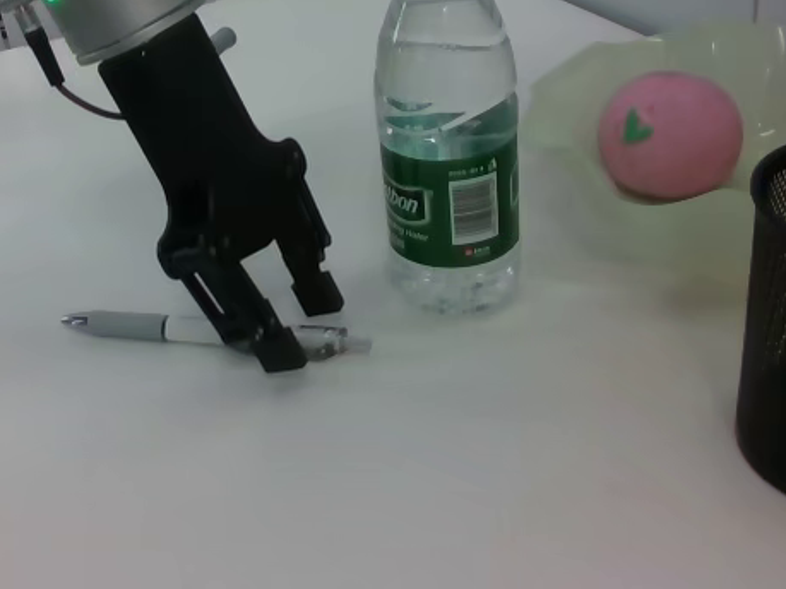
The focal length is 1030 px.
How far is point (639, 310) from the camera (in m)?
0.457
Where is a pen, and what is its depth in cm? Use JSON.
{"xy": [172, 326], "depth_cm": 48.7}
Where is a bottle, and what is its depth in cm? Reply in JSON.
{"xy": [451, 118], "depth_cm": 41.8}
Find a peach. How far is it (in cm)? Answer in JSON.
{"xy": [668, 130], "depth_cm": 50.3}
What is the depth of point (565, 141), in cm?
50.9
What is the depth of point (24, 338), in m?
0.500
